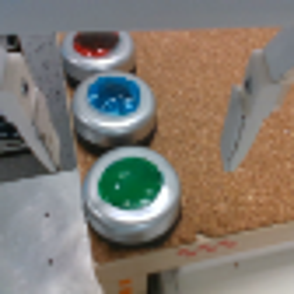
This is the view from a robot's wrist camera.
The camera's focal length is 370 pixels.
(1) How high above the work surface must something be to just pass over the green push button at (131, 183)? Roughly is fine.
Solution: The top of the green push button at (131, 183) is 39 mm above the work surface.
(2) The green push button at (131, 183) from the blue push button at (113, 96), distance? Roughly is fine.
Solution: The estimated distance from the blue push button at (113, 96) to the green push button at (131, 183) is 81 mm.
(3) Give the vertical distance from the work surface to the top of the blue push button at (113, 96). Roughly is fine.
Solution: The top of the blue push button at (113, 96) is 44 mm above the work surface.
